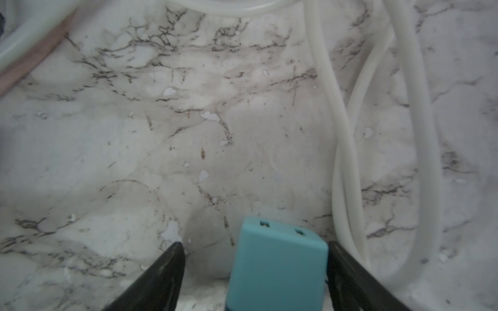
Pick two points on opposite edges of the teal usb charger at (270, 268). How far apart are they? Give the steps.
Actual span ≈ 3.9 cm
Opposite edges: (234, 262), (325, 278)
Span in pixels = sqrt((325 - 234)^2 + (278 - 262)^2) = 92 px
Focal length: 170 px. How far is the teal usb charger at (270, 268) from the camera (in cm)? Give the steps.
Distance = focal length * actual span / span in pixels = 170 * 3.9 / 92 = 7.2 cm
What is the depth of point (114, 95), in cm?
10.6
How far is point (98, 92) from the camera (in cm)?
10.6
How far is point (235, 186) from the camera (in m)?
0.102
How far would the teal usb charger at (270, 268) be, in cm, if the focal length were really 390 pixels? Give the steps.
Distance = focal length * actual span / span in pixels = 390 * 3.9 / 92 = 16.5 cm
